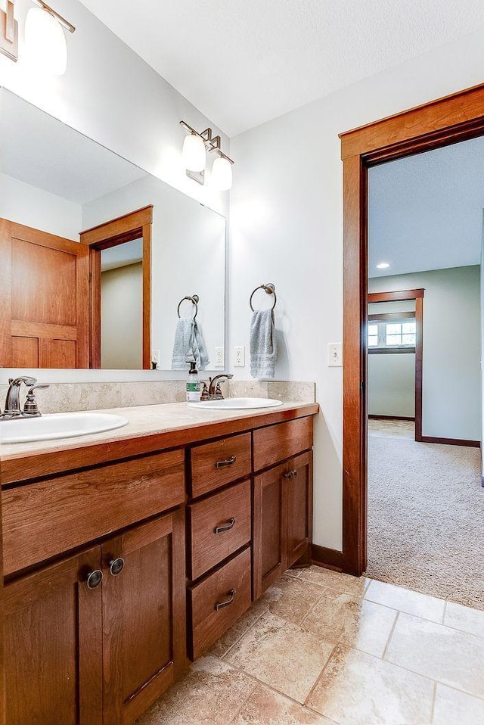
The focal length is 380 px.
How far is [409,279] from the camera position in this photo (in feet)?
18.1

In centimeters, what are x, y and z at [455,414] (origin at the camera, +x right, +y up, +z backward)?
(280, -68, -502)

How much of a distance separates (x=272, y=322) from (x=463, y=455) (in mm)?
3557

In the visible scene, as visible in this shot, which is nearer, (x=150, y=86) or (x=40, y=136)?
(x=40, y=136)

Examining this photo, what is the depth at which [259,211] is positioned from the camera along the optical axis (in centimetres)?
220

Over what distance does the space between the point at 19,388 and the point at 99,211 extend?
80cm

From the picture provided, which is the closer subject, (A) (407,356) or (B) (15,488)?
(B) (15,488)

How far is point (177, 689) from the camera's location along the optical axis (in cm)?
117

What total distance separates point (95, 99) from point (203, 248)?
835 mm

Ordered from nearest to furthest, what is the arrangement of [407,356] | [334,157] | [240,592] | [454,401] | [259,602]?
[240,592] → [259,602] → [334,157] → [454,401] → [407,356]

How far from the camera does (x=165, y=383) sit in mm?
1913

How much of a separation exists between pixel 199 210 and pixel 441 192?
2120 millimetres

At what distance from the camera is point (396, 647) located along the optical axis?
1358 millimetres

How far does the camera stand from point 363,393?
187cm

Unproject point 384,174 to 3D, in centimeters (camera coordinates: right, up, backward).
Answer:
(104, 137, -279)

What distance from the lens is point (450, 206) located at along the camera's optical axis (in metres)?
3.34

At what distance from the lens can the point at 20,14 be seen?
1289 mm

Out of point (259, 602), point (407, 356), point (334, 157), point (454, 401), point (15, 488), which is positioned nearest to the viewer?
point (15, 488)

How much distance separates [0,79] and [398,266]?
4.90 metres

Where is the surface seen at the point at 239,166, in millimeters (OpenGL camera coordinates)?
(-16, 1170, -2289)

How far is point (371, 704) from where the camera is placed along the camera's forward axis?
3.67ft

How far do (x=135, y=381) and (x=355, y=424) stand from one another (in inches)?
41.4

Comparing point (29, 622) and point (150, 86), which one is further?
point (150, 86)
